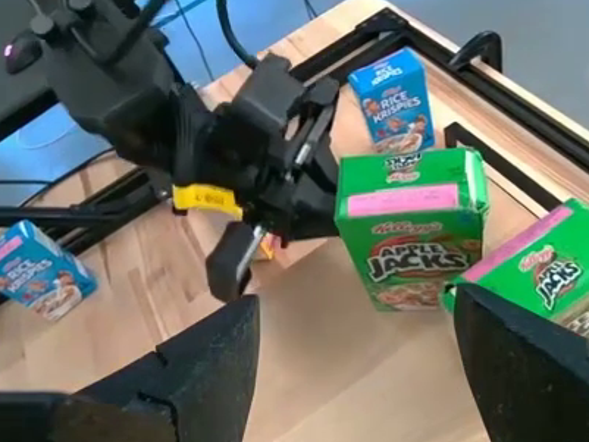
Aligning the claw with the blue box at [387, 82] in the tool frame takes 6.7 centimetres to the right and 1.6 centimetres up.
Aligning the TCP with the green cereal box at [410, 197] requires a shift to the right.
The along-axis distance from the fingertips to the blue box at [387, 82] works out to 43.3 centimetres.
